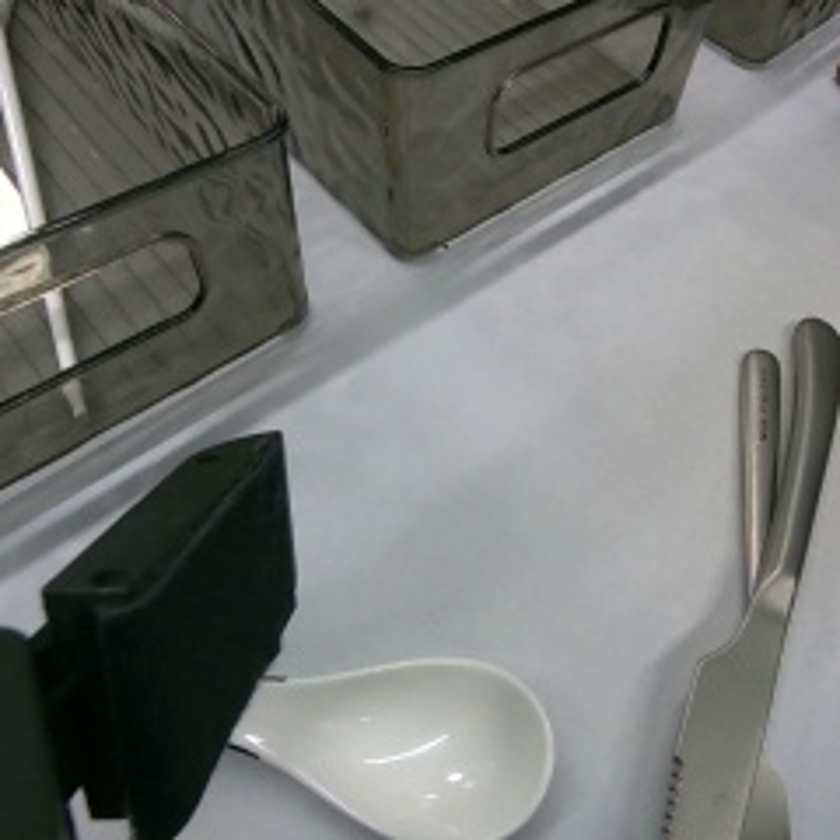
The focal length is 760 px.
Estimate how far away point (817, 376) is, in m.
0.258
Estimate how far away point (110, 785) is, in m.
0.067
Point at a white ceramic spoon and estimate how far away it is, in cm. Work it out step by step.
Pixel: (421, 743)
Endpoints: (243, 749), (554, 749)
Span in pixels = 554 - 243 = 311 px
Actual span ~ 7.6 cm
Depth = focal length * actual span / span in pixels = 760 * 7.6 / 311 = 18.6 cm
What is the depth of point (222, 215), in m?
0.194
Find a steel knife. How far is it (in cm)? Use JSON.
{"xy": [750, 645], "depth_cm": 19.9}
